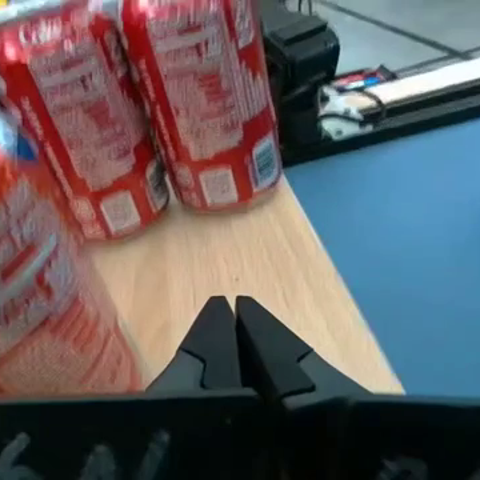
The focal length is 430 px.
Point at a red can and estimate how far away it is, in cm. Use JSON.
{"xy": [192, 40], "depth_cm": 18.0}
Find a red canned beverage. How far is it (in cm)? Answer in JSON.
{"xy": [52, 60], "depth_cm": 18.1}
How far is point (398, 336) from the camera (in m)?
0.323
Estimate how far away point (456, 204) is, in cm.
42.0
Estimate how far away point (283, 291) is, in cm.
18.8
